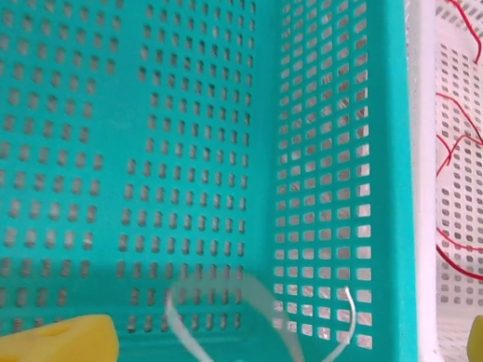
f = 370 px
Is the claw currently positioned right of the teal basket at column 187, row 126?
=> yes
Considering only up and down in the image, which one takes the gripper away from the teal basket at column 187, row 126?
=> down
